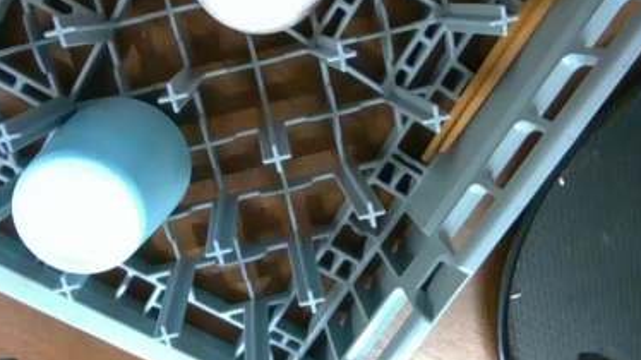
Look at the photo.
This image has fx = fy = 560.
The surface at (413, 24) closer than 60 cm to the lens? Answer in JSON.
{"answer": true}

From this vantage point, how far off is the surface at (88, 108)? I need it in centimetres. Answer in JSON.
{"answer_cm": 29.0}

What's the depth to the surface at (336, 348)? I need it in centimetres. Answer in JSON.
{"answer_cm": 33.6}

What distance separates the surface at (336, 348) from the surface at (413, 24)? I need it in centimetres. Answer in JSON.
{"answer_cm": 19.5}

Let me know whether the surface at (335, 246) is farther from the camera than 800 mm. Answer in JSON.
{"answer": false}

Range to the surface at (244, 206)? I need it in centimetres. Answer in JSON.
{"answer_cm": 34.7}

